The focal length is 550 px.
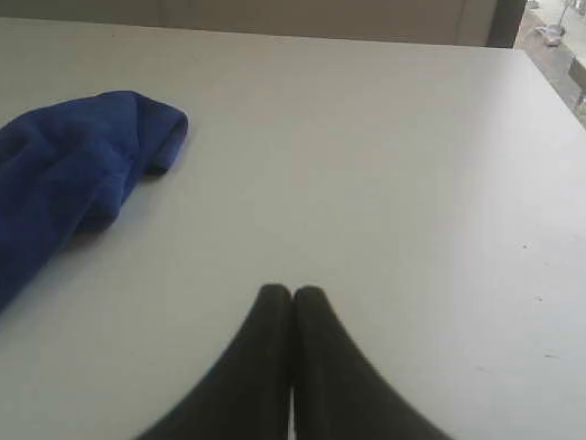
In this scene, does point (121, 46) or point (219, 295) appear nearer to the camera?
point (219, 295)

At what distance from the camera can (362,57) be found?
0.659 metres

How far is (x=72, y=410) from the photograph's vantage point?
27.9cm

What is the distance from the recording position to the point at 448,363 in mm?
312

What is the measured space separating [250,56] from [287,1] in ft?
0.558

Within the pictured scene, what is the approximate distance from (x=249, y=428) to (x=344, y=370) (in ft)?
0.067

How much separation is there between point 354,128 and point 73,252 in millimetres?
275

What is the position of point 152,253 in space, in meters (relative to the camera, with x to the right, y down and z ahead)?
(-0.093, 0.022, 0.369)

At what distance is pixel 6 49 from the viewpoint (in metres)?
0.634

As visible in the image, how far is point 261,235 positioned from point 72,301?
5.03 inches

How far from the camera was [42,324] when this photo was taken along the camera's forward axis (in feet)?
1.049

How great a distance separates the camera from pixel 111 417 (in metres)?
0.278

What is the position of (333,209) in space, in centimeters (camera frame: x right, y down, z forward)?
(3.0, -0.8, 41.6)

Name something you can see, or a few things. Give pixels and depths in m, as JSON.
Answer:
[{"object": "blue towel", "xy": [34, 194], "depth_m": 0.330}]

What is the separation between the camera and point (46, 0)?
2.424ft

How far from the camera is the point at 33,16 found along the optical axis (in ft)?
2.464

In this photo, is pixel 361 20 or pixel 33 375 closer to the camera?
pixel 33 375
